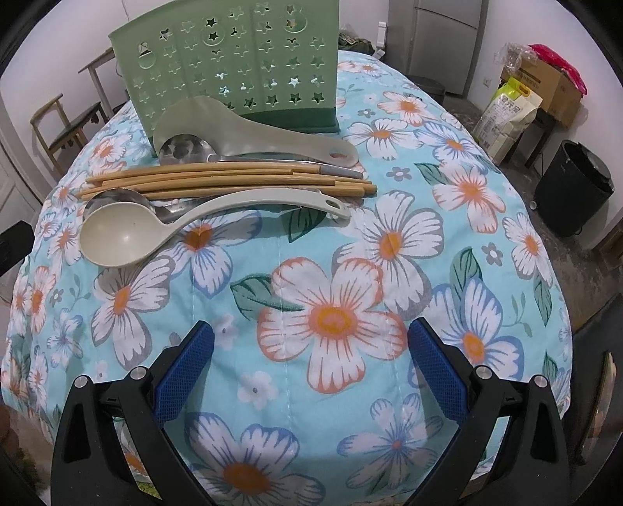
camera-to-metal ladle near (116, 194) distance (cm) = 13.3
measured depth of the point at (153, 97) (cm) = 13.7
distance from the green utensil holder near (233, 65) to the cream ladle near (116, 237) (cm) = 14.8
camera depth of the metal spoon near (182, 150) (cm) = 15.9
